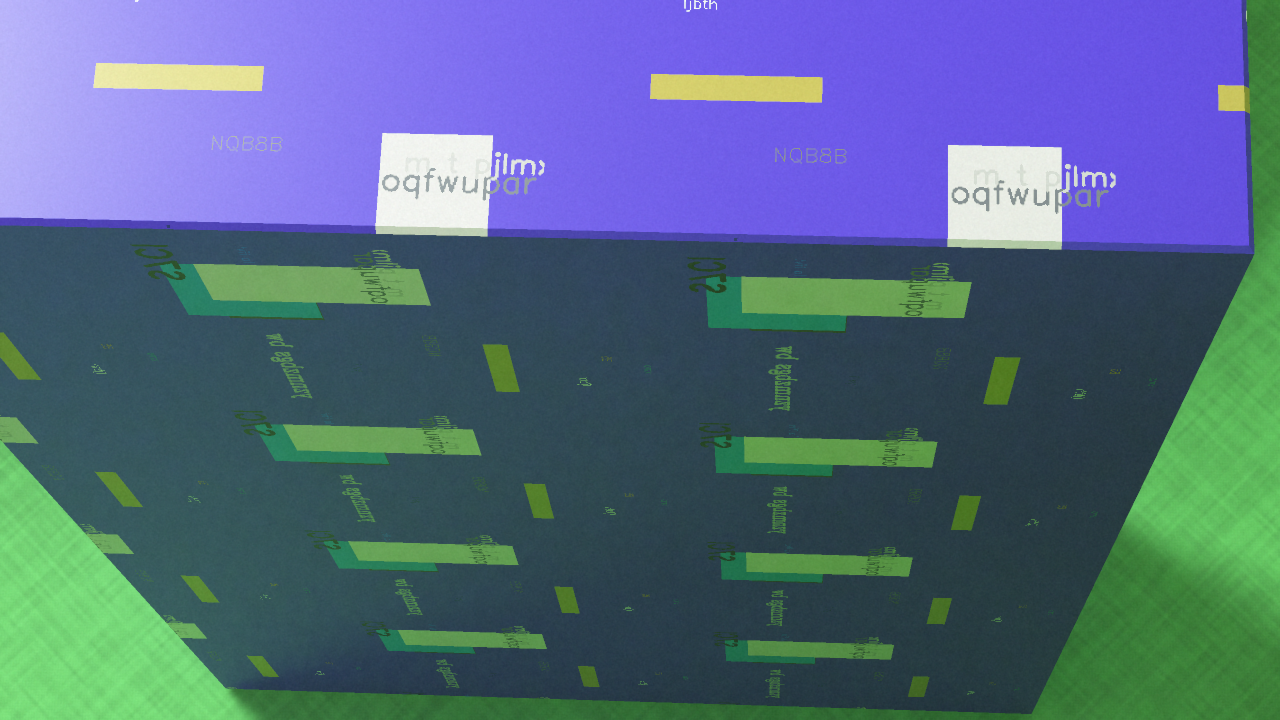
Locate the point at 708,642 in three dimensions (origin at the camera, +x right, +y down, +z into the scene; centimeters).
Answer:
(1.4, 5.9, 57.3)

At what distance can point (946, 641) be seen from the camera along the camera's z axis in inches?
22.18

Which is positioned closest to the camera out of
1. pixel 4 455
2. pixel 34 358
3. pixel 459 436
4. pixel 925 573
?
pixel 34 358

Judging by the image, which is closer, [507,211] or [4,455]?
[507,211]

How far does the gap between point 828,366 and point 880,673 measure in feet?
0.69

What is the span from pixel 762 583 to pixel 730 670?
8.0 cm

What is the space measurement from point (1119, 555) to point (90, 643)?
9.52 inches

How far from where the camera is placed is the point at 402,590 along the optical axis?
540 mm

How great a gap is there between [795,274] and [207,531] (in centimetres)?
17.7

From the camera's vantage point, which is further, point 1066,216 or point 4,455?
point 4,455

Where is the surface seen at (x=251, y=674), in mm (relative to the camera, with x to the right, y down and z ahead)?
(-88, 71, 624)

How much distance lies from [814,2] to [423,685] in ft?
0.99

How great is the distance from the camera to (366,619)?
0.57 metres

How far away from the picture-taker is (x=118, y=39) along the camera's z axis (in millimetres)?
362

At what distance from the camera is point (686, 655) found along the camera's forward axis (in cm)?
58.6

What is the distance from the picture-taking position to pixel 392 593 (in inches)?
21.36

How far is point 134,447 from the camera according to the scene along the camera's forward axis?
1.481 ft

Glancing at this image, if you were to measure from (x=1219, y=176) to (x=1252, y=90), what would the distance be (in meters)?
0.34

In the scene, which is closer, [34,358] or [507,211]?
[507,211]

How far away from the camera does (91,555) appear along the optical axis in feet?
2.14

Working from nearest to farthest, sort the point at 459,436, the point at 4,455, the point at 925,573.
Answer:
1. the point at 459,436
2. the point at 925,573
3. the point at 4,455

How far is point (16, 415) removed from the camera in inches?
17.19

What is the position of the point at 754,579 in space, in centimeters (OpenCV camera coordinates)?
(2.2, 4.1, 52.0)
